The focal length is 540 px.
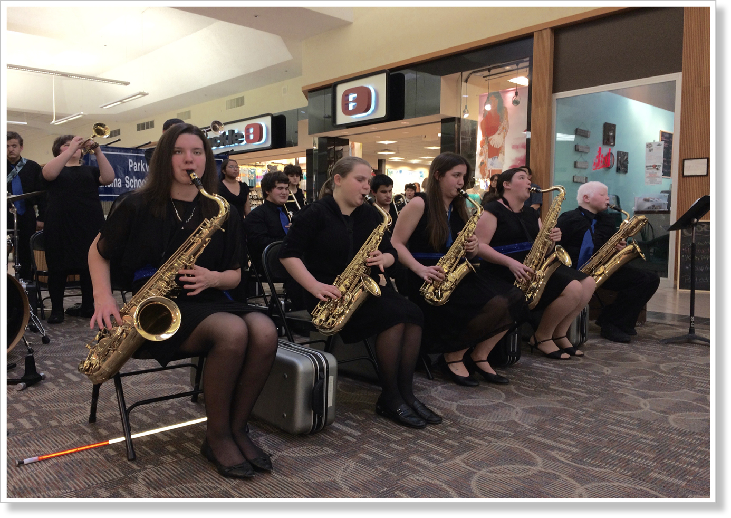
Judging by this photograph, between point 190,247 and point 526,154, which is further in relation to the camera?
point 526,154

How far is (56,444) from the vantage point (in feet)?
7.47

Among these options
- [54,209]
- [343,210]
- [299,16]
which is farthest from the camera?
[299,16]

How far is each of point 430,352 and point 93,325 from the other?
1915 millimetres

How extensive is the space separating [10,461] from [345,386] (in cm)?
167

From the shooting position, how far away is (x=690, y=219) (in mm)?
4148

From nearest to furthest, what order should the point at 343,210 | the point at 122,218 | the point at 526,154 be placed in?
the point at 122,218, the point at 343,210, the point at 526,154

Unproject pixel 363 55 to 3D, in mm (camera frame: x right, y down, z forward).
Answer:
(-33, -3608, 9484)

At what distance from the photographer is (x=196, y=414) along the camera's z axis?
105 inches

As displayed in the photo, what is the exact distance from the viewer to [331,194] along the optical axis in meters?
3.16

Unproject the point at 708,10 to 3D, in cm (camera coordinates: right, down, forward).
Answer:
(384, -278, 600)

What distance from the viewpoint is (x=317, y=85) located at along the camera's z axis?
34.2 feet

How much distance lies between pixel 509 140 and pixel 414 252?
553 cm

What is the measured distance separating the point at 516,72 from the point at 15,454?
291 inches

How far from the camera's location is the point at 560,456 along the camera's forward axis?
2221mm

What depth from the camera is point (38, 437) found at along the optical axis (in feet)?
7.70

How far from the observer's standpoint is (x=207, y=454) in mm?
2098

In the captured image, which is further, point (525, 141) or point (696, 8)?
point (525, 141)

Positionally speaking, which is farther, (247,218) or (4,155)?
(247,218)

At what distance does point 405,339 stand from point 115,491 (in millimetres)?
1399

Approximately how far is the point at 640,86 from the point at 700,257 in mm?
2171

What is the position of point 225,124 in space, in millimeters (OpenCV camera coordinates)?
(-4190, -4031, 16094)

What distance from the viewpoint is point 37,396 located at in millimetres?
2895
